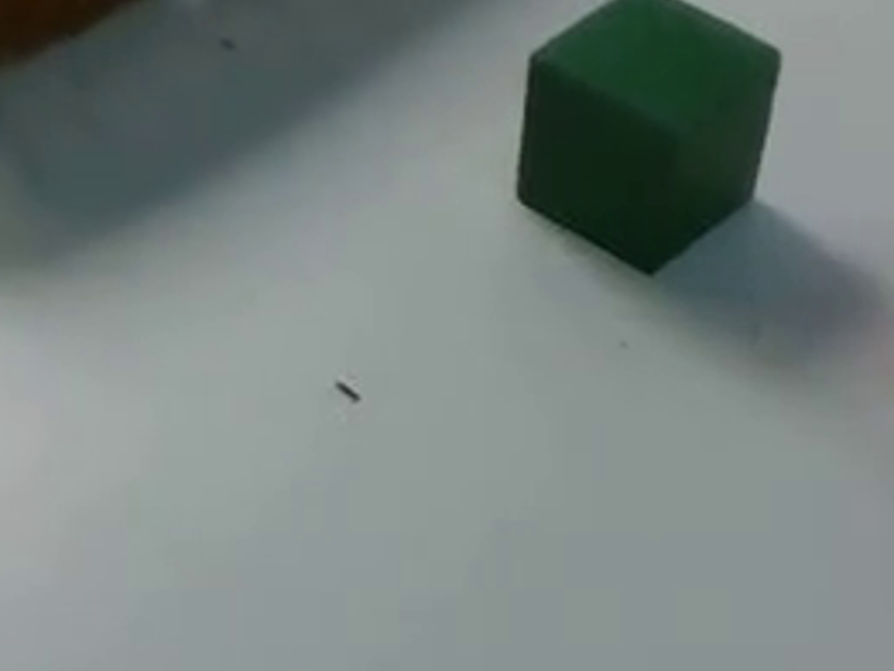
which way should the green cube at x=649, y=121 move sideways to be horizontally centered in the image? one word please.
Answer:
left
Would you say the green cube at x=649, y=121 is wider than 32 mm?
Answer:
Yes.
